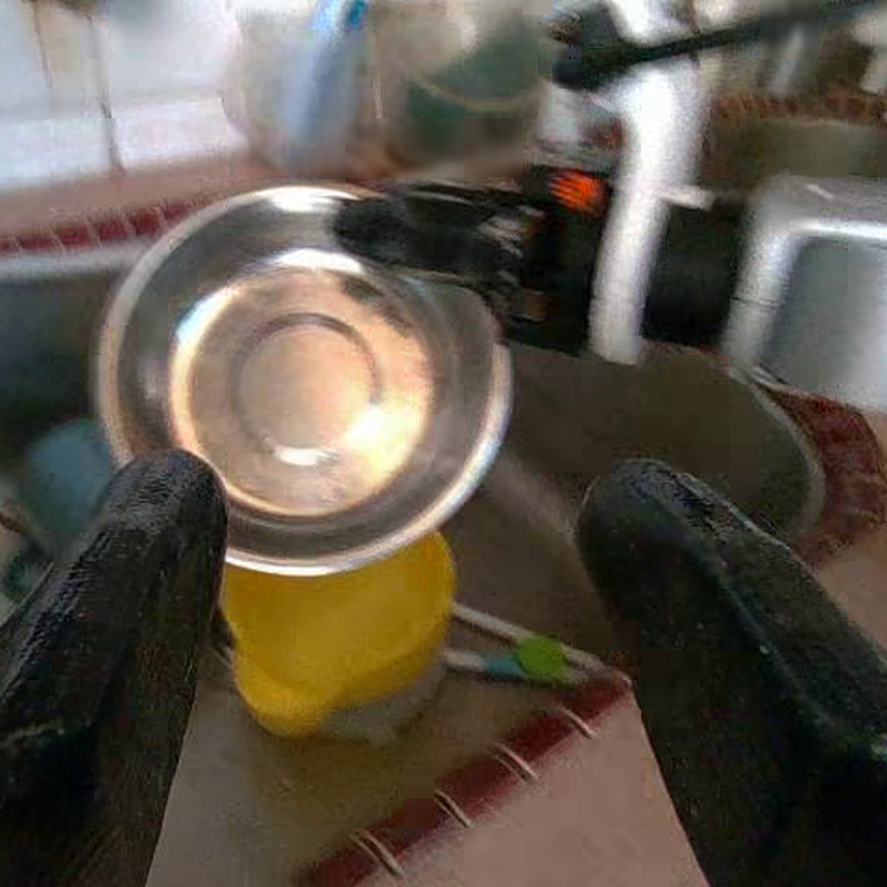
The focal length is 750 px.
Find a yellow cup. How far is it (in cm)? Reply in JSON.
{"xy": [331, 623], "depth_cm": 31.5}
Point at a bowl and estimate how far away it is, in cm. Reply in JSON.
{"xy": [303, 379], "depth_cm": 28.4}
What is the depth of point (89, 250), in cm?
37.1
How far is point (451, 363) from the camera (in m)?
0.27
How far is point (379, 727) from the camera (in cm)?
33.7
